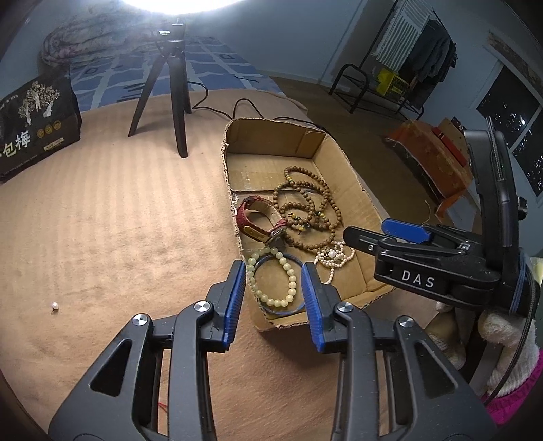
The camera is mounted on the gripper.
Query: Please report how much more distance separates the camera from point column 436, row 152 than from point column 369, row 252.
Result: 91.6 cm
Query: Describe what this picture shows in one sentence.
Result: Two black grippers with blue fingertips, one of them held by a gloved hand, are around an open cardboard box of beaded jewelry on a tan tabletop, with a small black tripod behind it.
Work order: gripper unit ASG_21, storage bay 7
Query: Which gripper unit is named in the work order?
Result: The work order names gripper unit ASG_21.
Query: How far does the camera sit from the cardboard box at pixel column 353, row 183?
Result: 27.8 cm
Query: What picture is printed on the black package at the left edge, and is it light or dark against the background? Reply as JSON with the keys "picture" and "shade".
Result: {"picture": "tree", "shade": "light"}
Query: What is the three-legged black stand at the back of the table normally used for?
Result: It is normally used to hold something such as a lamp or camera steady.
